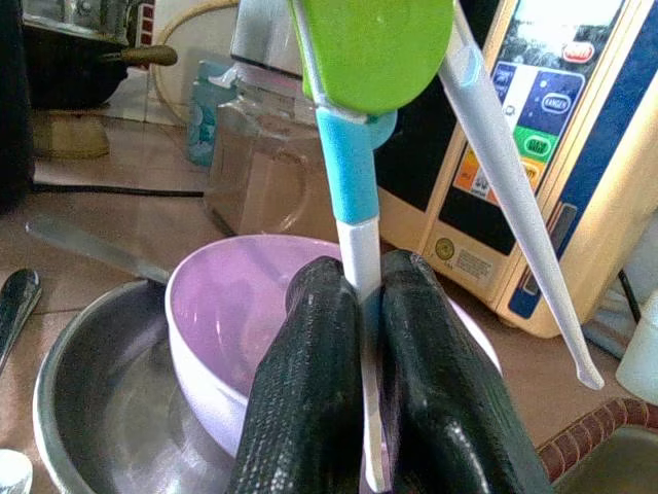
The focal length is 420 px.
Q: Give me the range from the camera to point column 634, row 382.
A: 30.0 centimeters
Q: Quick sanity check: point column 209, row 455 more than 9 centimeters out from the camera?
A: Yep
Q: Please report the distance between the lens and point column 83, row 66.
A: 40.4 centimeters
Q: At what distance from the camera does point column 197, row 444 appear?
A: 17.8 centimeters
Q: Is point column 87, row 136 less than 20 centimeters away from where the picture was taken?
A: Nope
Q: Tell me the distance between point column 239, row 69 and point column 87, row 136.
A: 23.9 centimeters
